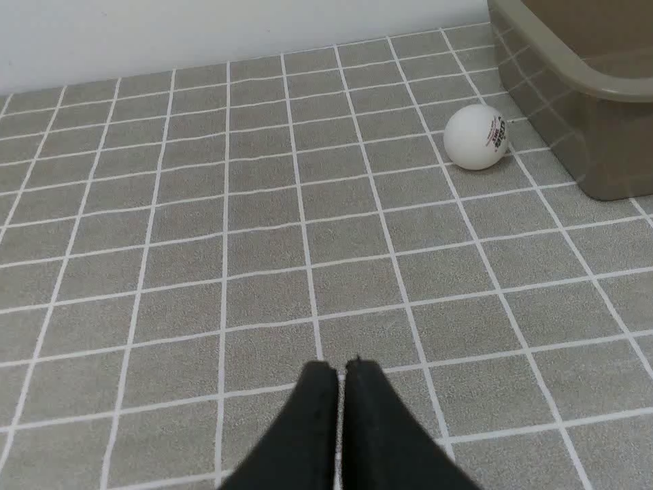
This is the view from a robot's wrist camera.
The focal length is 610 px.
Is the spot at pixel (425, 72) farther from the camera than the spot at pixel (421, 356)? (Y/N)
Y.
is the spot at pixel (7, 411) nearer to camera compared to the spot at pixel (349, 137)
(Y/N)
Y.
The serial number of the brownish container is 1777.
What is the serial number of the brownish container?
The serial number of the brownish container is 1777.
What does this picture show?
It shows a white ball with dark markings next to a brownish container on a grey tiled-looking surface, seen from above a dark gripper.
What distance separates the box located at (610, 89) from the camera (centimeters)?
I'd estimate 28.3 cm.
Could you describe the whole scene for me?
A grey surface with a grid of white lines fills most of the view, with a pale wall or edge behind it. A white ball with dark printing sits near the upper right, beside a brownish-grey container that is partly cut off. The dark tips of a gripper reach in from the bottom.
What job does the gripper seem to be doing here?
Possibly picking up the ball
